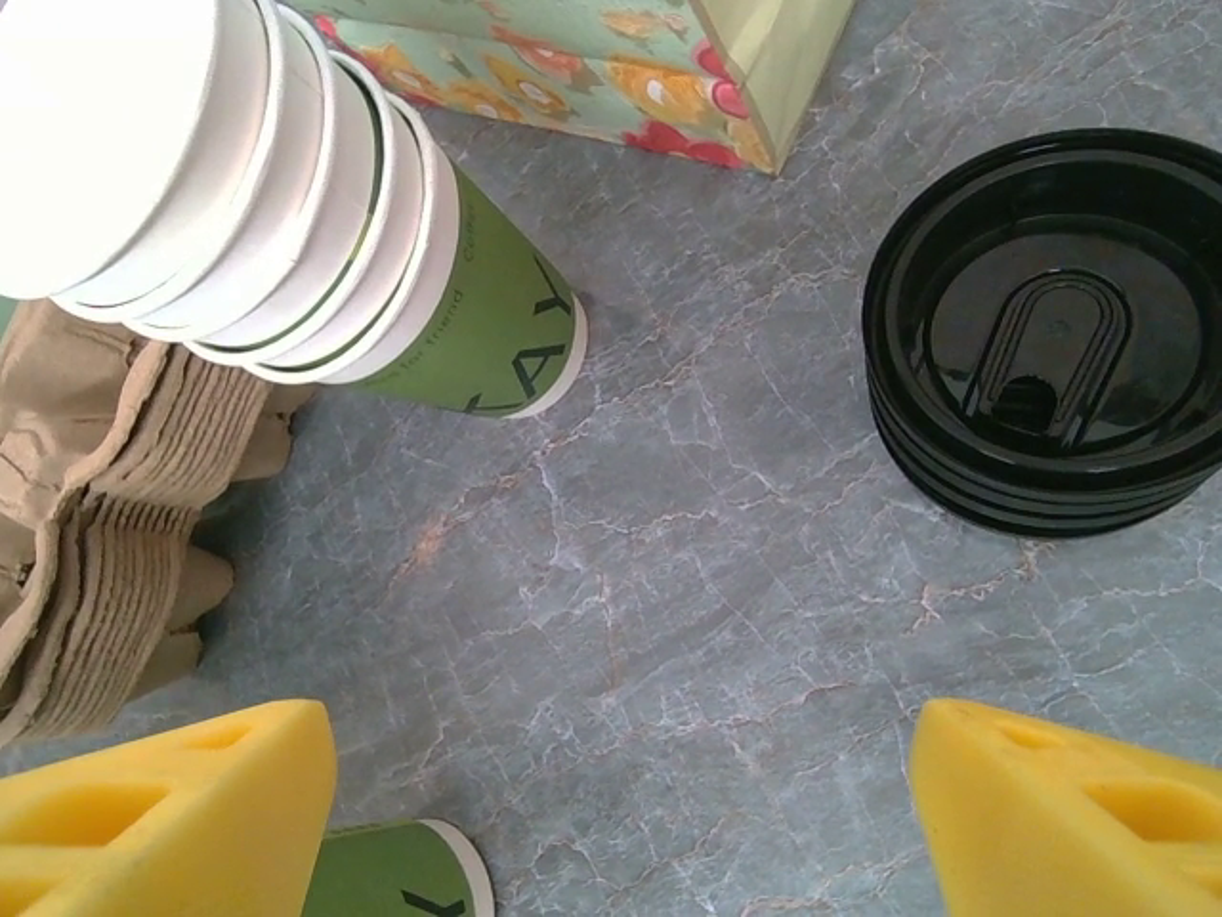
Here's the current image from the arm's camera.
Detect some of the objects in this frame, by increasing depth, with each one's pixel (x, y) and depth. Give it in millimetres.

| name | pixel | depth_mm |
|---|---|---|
| black plastic lid | [1049, 310] | 184 |
| green paper cup | [480, 321] | 224 |
| floral box | [720, 83] | 225 |

